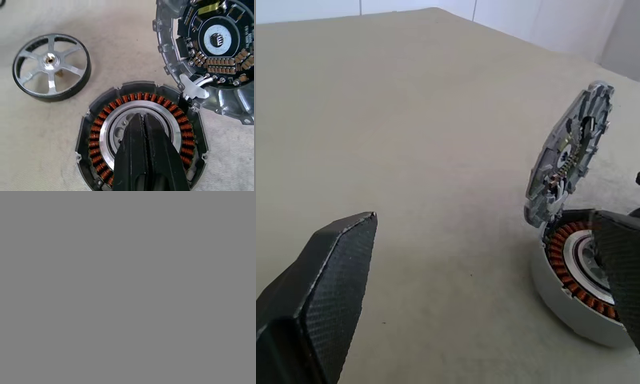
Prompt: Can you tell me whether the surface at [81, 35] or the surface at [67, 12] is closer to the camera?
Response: The closer one is the surface at [81, 35].

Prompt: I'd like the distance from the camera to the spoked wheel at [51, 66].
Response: Estimated at 14.7 cm.

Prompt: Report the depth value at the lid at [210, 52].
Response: The lid at [210, 52] sits about 7.9 cm away.

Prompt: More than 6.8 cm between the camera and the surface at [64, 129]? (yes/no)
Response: yes

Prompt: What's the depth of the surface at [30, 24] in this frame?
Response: It's 26.2 cm away.

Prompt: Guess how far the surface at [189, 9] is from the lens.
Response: The depth is 7.8 cm.

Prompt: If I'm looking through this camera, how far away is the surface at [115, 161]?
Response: Roughly 6.5 cm.

